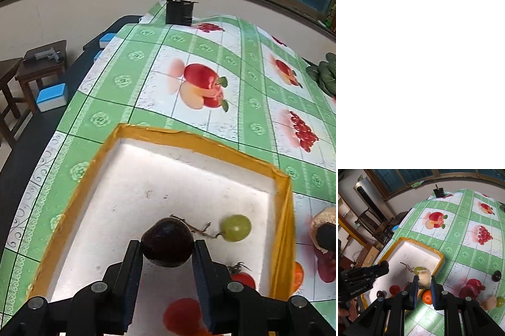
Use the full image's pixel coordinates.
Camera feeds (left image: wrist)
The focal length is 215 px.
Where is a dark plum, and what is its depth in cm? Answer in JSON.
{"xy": [167, 247], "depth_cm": 11.3}
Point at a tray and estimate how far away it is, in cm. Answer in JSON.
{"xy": [280, 185], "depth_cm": 20.4}
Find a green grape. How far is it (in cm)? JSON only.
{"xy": [234, 228], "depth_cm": 18.5}
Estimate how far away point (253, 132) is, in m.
0.281
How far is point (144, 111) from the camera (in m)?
0.245
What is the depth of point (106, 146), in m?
0.189
